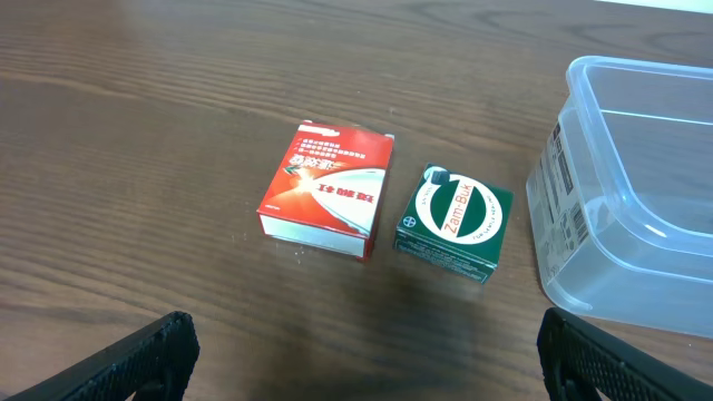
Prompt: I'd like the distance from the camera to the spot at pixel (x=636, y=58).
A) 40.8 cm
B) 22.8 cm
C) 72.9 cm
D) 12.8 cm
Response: A

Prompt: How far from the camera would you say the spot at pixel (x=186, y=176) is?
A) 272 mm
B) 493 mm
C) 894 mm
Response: A

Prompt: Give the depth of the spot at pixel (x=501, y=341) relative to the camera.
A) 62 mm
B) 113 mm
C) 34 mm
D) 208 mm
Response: D

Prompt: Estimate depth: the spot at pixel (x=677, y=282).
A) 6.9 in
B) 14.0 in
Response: A

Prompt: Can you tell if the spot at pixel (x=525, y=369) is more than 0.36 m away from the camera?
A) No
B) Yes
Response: A

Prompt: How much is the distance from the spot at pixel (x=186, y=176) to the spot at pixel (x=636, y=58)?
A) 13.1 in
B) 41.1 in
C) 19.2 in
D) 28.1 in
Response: C

